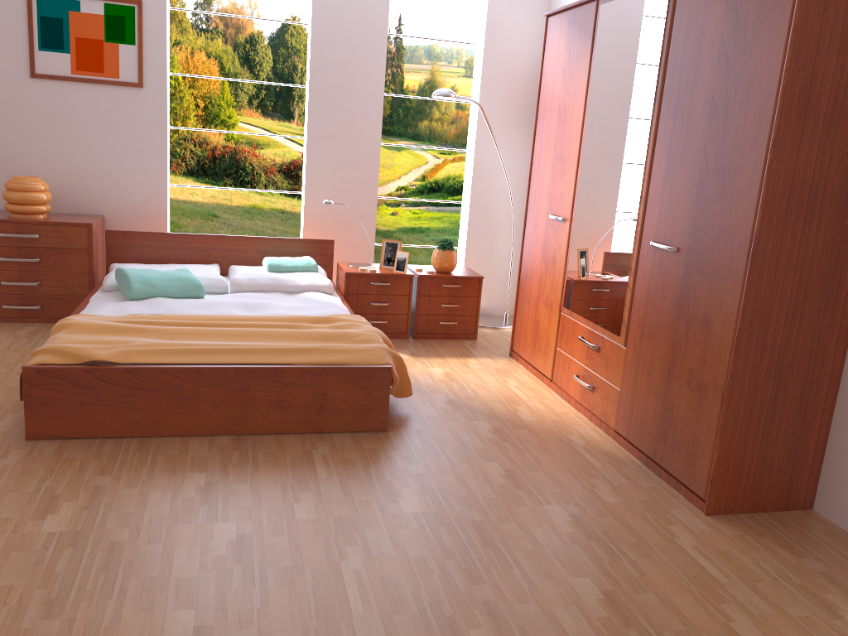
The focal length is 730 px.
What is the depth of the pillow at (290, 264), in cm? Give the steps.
Opposite edges: (262, 265), (317, 264)
Physical size ≈ 34.8 cm
Size in pixels = √((317 - 262)² + (265 - 264)²) = 55 px
Distance = focal length · physical size / size in pixels = 730 · 34.8 / 55 = 461.9 cm
